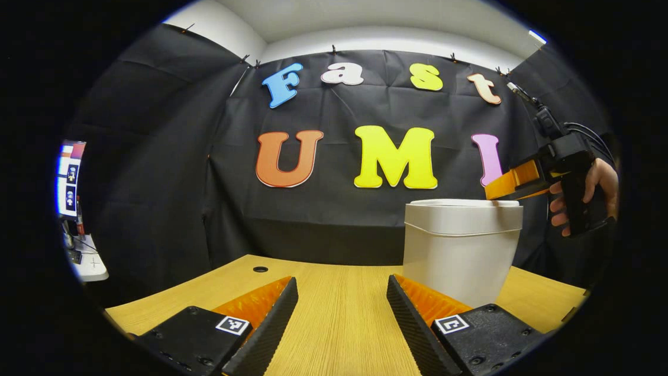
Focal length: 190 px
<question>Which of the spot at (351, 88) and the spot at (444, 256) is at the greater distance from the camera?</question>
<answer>spot at (351, 88)</answer>
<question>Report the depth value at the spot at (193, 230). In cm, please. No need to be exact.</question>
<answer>62</answer>
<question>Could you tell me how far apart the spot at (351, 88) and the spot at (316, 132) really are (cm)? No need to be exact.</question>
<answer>31</answer>
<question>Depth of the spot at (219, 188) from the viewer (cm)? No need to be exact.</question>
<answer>74</answer>
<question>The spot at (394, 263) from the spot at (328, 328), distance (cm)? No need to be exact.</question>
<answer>46</answer>
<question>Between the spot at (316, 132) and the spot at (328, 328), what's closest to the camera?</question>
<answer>spot at (328, 328)</answer>
